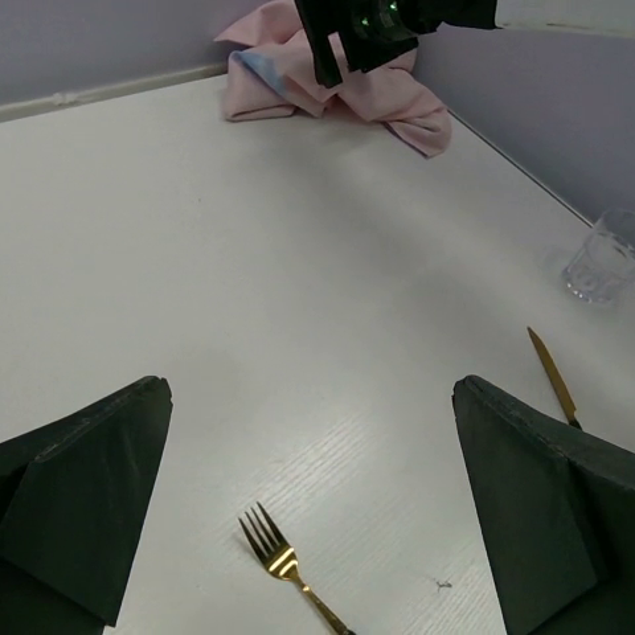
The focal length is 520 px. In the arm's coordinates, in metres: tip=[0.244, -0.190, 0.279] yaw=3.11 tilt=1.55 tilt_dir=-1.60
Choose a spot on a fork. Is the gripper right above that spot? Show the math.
Fork: pixel (267, 541)
Spot straight below the gripper: (231, 583)
Gap right in the picture ≈ 0.023 m
Gap up in the picture ≈ 0.030 m
Picture right, in the arm's axes = (cos(yaw), sin(yaw)) = (cos(3.11), sin(3.11)) = (-1.000, 0.032)
Picture up, in the arm's axes = (-sin(yaw), cos(yaw)) = (-0.032, -1.000)
Move = gap right * picture right + gap up * picture up = 0.023 * (-1.000, 0.032) + 0.030 * (-0.032, -1.000) = (-0.024, -0.029) m
Target = tip + move = (0.244, -0.190) + (-0.024, -0.029) = (0.220, -0.219) m
Distance to move = sqrt((-0.024)^2 + (-0.029)^2) = 0.038 m
Lined up (within 0.02 m)? 0.038 >= 0.02, so no
